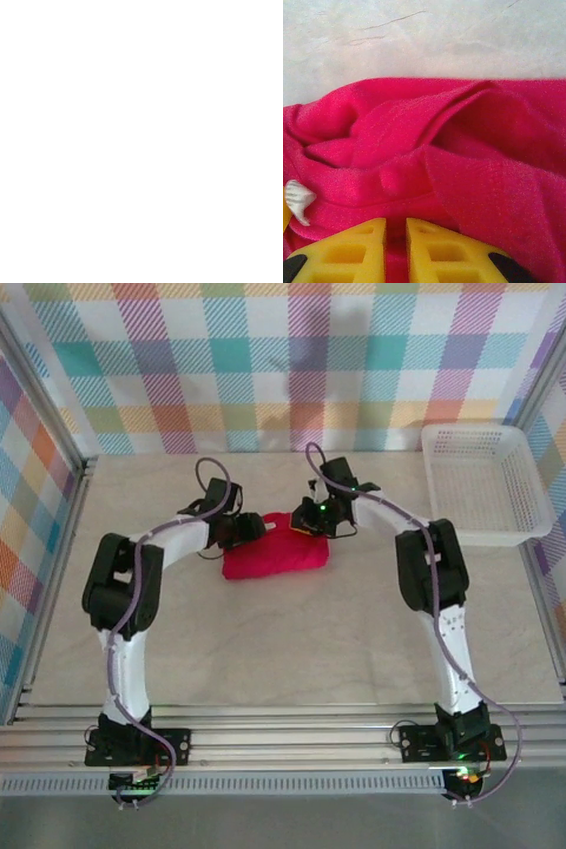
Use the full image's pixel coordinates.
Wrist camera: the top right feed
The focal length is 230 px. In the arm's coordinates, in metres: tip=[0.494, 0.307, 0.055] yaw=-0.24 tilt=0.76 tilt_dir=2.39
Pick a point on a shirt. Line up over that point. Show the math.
Shirt: at (401, 148)
Spot straight below the gripper: (396, 229)
Gap right in the image ~ -0.002 m
Gap up in the image ~ 0.033 m
Image right, in the arm's axes = (cos(yaw), sin(yaw)) = (cos(-0.24), sin(-0.24)) = (0.971, -0.238)
Image up, in the arm's axes = (-sin(yaw), cos(yaw)) = (0.238, 0.971)
Move = gap right * image right + gap up * image up = -0.002 * (0.971, -0.238) + 0.033 * (0.238, 0.971) = (0.006, 0.033) m
New position = tip + move = (0.494, 0.307) + (0.006, 0.033) = (0.500, 0.340) m
Distance to move = sqrt(0.006**2 + 0.033**2) = 0.034 m
Already lined up (within 0.02 m)? 0.034 >= 0.02, so no
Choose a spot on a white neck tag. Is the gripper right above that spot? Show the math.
White neck tag: at (299, 202)
Spot straight below the gripper: (396, 229)
Gap right in the image ~ -0.052 m
Gap up in the image ~ 0.003 m
Image right, in the arm's axes = (cos(yaw), sin(yaw)) = (cos(-0.24), sin(-0.24)) = (0.971, -0.238)
Image up, in the arm's axes = (-sin(yaw), cos(yaw)) = (0.238, 0.971)
Move = gap right * image right + gap up * image up = -0.052 * (0.971, -0.238) + 0.003 * (0.238, 0.971) = (-0.050, 0.015) m
New position = tip + move = (0.494, 0.307) + (-0.050, 0.015) = (0.444, 0.322) m
Distance to move = sqrt((-0.050)**2 + 0.015**2) = 0.052 m
Lined up (within 0.02 m)? 0.052 >= 0.02, so no
